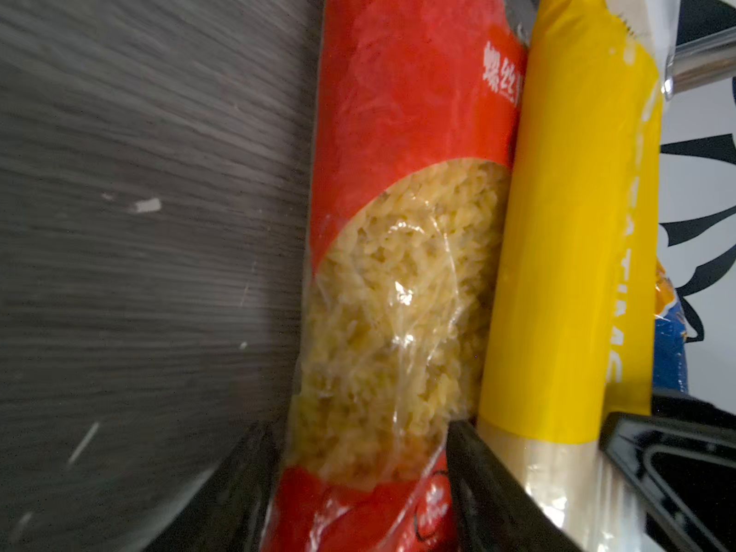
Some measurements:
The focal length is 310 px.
1. How far away does the spot at [82, 20] sit from the point where this was shot? Use a full sentence.
The z-distance from the camera to the spot at [82, 20] is 2.6 inches.
2. Find the distance between the spot at [232, 289] and the camera. Answer in a sentence.
The camera's distance to the spot at [232, 289] comes out to 3.7 inches.
3. how far away is the spot at [562, 409] from the camera in this shot
Use a full sentence.
In camera coordinates, the spot at [562, 409] has a depth of 4.0 inches.
4. Which is at less depth: the spot at [148, 170] or the spot at [588, 232]? Use a full sentence.
Looking at the spot at [148, 170] and the spot at [588, 232], what sits nearer the lens is the spot at [148, 170].
5. So how far is the spot at [671, 399] from the spot at [504, 461]? Use a full sentence.
The real-world distance between the spot at [671, 399] and the spot at [504, 461] is approximately 4.3 inches.
6. Please report the distance between the lens and the spot at [504, 461]. Use a full sentence.
By my estimate, the spot at [504, 461] is 4.1 inches from the camera.
7. What's the distance to the spot at [671, 399] from the camera position? Use a full sentence.
From the lens, the spot at [671, 399] is about 6.0 inches away.
8. Between the spot at [232, 289] and the spot at [562, 409], how far is it? Use a full sentence.
In the real scene, the spot at [562, 409] and the spot at [232, 289] are separated by 4.4 inches, point to point.
